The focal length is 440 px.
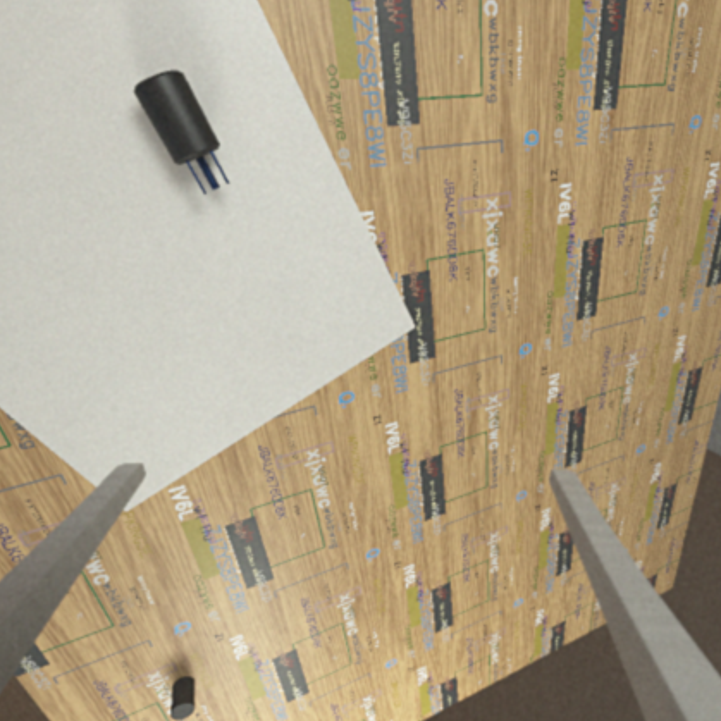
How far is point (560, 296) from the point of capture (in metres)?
0.348

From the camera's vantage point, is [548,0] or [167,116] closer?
[167,116]

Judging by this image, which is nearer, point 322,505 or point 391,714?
point 322,505

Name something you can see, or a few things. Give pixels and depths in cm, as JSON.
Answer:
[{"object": "plug", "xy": [179, 123], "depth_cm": 21.6}, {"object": "cap", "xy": [183, 697], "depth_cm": 34.7}]

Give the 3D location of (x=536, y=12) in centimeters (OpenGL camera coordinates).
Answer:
(11.0, 21.5, -26.9)

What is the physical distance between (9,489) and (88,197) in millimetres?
177

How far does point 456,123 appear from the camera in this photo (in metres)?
0.278

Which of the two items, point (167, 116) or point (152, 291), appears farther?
point (152, 291)

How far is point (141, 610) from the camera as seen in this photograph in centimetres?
33.0

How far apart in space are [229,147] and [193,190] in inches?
1.20

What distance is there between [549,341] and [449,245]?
13.1 centimetres

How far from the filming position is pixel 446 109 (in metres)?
0.273

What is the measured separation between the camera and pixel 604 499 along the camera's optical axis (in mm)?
462

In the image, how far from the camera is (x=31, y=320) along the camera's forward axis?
24.9 cm

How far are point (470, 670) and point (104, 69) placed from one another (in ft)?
2.043

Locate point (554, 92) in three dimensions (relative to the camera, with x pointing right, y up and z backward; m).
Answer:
(0.132, 0.180, -0.289)

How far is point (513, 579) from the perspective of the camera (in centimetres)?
45.9

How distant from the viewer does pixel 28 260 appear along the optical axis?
0.786 feet
